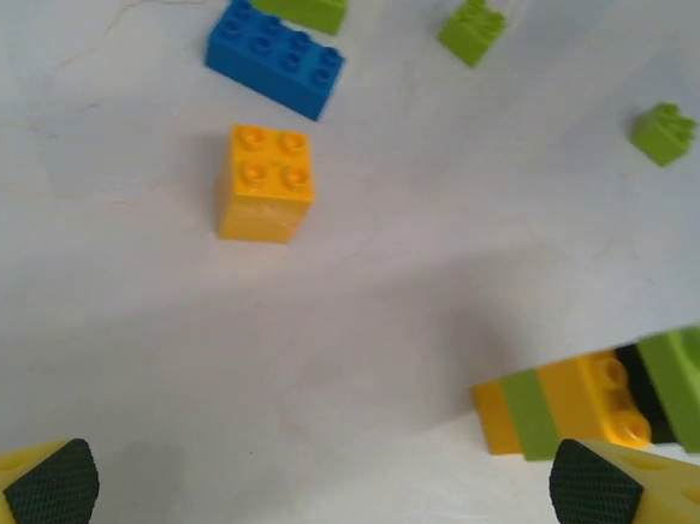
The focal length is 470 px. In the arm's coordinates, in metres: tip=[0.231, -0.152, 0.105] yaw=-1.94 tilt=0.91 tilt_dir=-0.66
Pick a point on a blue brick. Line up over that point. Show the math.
Blue brick: at (273, 59)
Where the gripper would land: (238, 477)
Error right in the image ~ 0.002 m
Error up in the image ~ 0.185 m
Image right, in the arm's axes = (cos(yaw), sin(yaw)) = (cos(-1.94), sin(-1.94)) = (-0.361, -0.933)
Image up, in the arm's axes = (-sin(yaw), cos(yaw)) = (0.933, -0.361)
Move = error right * image right + error up * image up = 0.002 * (-0.361, -0.933) + 0.185 * (0.933, -0.361) = (0.172, -0.069) m
New position = tip + move = (0.231, -0.152) + (0.172, -0.069) = (0.403, -0.221) m
Distance to move = sqrt(0.172**2 + (-0.069)**2) = 0.185 m
Already lined up (within 0.02 m)? 0.185 >= 0.02, so no
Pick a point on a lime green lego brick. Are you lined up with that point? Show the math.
Lime green lego brick: at (664, 132)
Where the gripper would land: (238, 477)
Error right in the image ~ 0.276 m
Error up in the image ~ 0.217 m
Image right, in the arm's axes = (cos(yaw), sin(yaw)) = (cos(-1.94), sin(-1.94)) = (-0.361, -0.933)
Image up, in the arm's axes = (-sin(yaw), cos(yaw)) = (0.933, -0.361)
Move = error right * image right + error up * image up = 0.276 * (-0.361, -0.933) + 0.217 * (0.933, -0.361) = (0.103, -0.336) m
New position = tip + move = (0.231, -0.152) + (0.103, -0.336) = (0.334, -0.488) m
Distance to move = sqrt(0.103**2 + (-0.336)**2) = 0.351 m
Lined up (within 0.02 m)? 0.351 >= 0.02, so no
